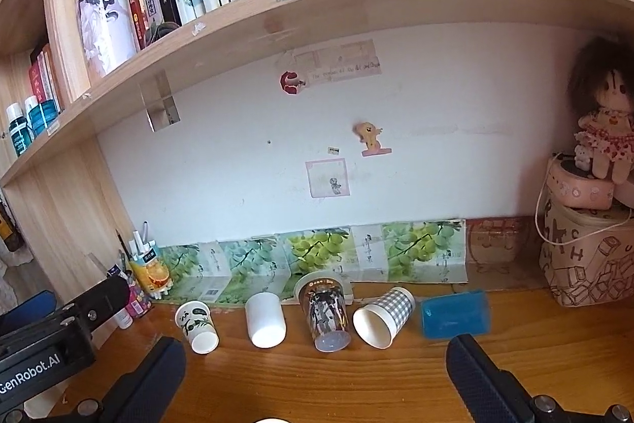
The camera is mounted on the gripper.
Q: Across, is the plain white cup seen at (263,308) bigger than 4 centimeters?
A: Yep
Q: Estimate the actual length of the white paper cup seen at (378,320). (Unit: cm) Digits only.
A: 10.2
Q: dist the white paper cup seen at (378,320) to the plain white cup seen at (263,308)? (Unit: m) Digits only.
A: 0.196
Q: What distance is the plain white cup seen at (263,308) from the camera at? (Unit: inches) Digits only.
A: 20.6
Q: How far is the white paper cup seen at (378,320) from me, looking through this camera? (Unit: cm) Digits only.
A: 46.1
